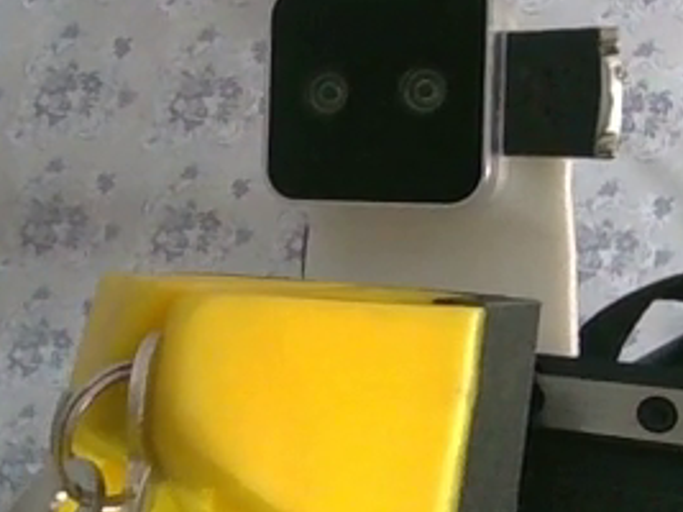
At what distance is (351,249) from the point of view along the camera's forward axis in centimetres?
18.4

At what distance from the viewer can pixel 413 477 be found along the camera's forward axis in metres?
0.10

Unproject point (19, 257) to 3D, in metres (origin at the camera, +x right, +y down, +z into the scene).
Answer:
(-0.202, 0.001, 0.610)

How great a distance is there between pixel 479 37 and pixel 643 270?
1.700 feet

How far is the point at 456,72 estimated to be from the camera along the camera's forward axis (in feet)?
0.55

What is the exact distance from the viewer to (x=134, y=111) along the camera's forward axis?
592 millimetres

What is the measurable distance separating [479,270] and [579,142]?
28mm

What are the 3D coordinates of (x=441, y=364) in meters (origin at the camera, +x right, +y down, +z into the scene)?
(0.010, 0.011, 0.107)

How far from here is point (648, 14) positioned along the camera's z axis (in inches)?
24.11

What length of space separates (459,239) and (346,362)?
8.5cm

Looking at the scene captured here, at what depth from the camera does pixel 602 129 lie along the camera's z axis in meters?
0.18

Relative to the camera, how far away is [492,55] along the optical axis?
0.547ft

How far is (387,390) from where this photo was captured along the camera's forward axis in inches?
4.05

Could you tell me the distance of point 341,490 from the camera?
0.319 feet

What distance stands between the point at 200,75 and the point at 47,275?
15.8cm

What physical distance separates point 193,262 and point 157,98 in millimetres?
103

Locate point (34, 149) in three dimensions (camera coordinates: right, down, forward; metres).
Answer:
(-0.188, -0.065, 0.595)
